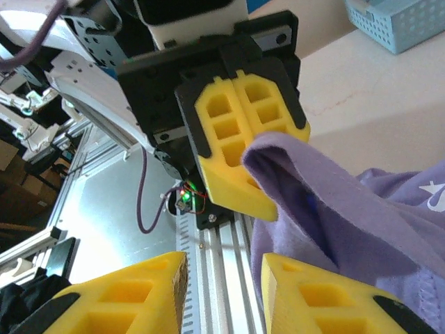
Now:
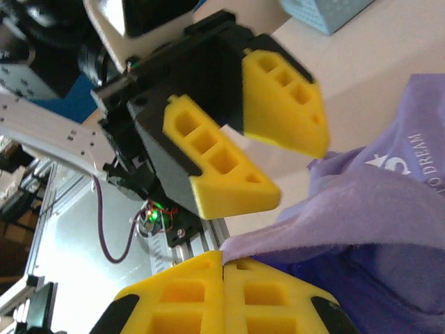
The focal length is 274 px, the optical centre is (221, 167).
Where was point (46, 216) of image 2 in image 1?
[74, 175]
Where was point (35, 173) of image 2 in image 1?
[69, 133]
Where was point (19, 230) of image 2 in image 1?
[36, 182]
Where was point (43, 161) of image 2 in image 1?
[78, 122]
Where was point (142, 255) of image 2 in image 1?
[168, 230]
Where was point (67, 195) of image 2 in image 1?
[98, 160]
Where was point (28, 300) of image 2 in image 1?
[49, 249]
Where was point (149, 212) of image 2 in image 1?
[182, 192]
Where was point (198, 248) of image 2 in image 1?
[227, 236]
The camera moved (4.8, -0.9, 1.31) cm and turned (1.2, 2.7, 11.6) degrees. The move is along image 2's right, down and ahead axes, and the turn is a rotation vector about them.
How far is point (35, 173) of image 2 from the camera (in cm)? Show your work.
Match in image 1: (69, 133)
Lens distortion: small
Corrected for the turn = (69, 133) rotated by (-1.2, -2.7, -11.6) degrees = (49, 171)
Shift in x = 49 - 35 = 14 px
Pixels from centre = 49 - 221 = -172 px
Depth = (focal length * move right - pixels from centre * move ahead) / shift = (274 * 4.8 - (-172) * 1.31) / 14 = (1315.2 - (-225.32)) / 14 = 1540.52 / 14 = 110.0 cm
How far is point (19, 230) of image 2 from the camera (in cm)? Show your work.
Match in image 1: (36, 182)
Lens distortion: small
Corrected for the turn = (36, 182) rotated by (-1.2, -2.7, -11.6) degrees = (24, 228)
Shift in x = 24 - 19 = 5 px, too small to triangulate
Depth ~ 269.7 cm
